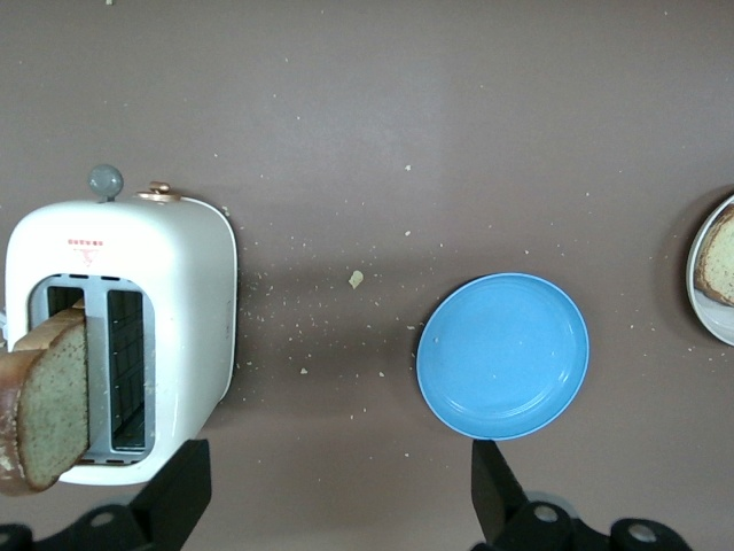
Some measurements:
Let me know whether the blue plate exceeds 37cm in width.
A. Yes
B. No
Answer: B. No
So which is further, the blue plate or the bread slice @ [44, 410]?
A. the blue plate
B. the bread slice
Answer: A. the blue plate
